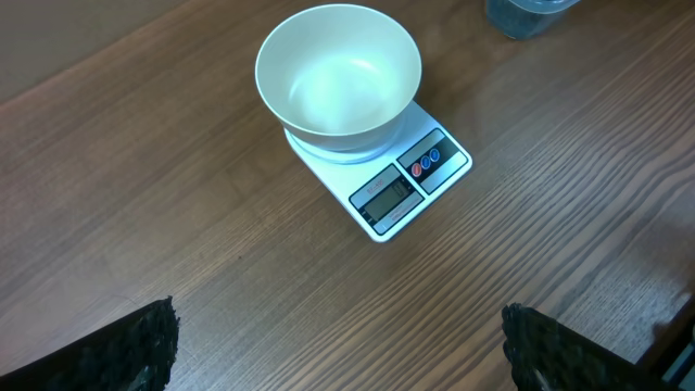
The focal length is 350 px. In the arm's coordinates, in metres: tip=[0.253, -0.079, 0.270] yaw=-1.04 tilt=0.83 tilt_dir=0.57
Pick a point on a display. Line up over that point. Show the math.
Display: pixel (394, 193)
Where the gripper would land: (360, 330)
Error right in the image ≈ 0.040 m
Error up in the image ≈ 0.143 m
Image right, in the arm's axes = (cos(yaw), sin(yaw)) = (cos(-1.04), sin(-1.04)) = (0.506, -0.862)
Image up, in the arm's axes = (-sin(yaw), cos(yaw)) = (0.862, 0.506)
Move = error right * image right + error up * image up = 0.040 * (0.506, -0.862) + 0.143 * (0.862, 0.506) = (0.144, 0.038) m
Goal = tip + move = (0.253, -0.079) + (0.144, 0.038) = (0.397, -0.041) m
Length of the move = sqrt(0.144^2 + 0.038^2) = 0.149 m
Lined up before moving (within 0.02 m)? 0.149 >= 0.02, so no
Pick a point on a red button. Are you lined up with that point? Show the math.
Red button: pixel (416, 168)
Where the gripper would land: (360, 330)
Error right in the image ≈ 0.065 m
Error up in the image ≈ 0.173 m
Image right, in the arm's axes = (cos(yaw), sin(yaw)) = (cos(-1.04), sin(-1.04)) = (0.506, -0.862)
Image up, in the arm's axes = (-sin(yaw), cos(yaw)) = (0.862, 0.506)
Move = error right * image right + error up * image up = 0.065 * (0.506, -0.862) + 0.173 * (0.862, 0.506) = (0.182, 0.032) m
Goal = tip + move = (0.253, -0.079) + (0.182, 0.032) = (0.435, -0.047) m
Length of the move = sqrt(0.182^2 + 0.032^2) = 0.185 m
Lined up (within 0.02 m)? 0.185 >= 0.02, so no
